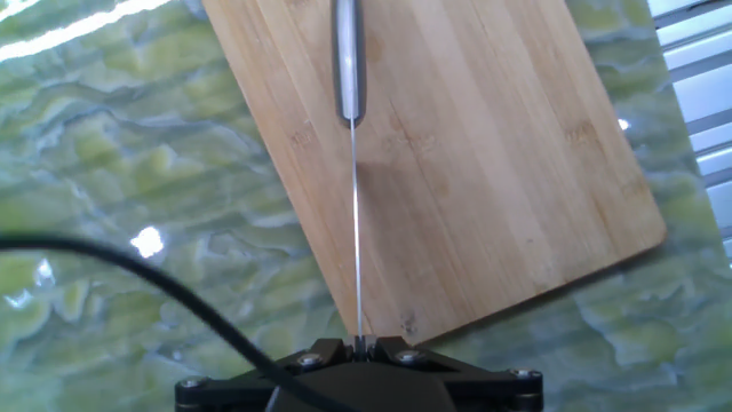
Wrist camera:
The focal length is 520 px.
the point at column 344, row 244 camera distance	15.0 in
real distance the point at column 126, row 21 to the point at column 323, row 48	6.5 in
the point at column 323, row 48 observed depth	14.9 in
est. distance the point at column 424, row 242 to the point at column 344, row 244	2.3 in
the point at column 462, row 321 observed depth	14.7 in
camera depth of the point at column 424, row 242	14.7 in
